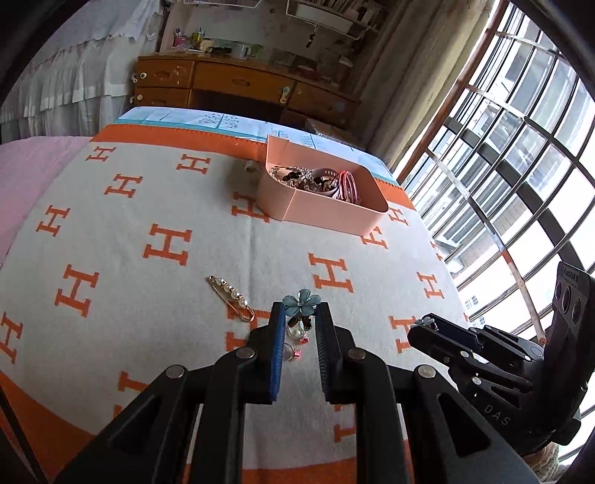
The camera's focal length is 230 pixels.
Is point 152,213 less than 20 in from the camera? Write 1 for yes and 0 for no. 1
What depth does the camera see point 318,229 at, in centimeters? 28.4 cm
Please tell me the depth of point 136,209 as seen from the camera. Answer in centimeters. 20.7 cm
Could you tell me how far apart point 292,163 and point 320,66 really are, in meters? 1.285 m
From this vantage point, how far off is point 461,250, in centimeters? 63.6 cm
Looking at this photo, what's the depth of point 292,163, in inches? 13.6 in
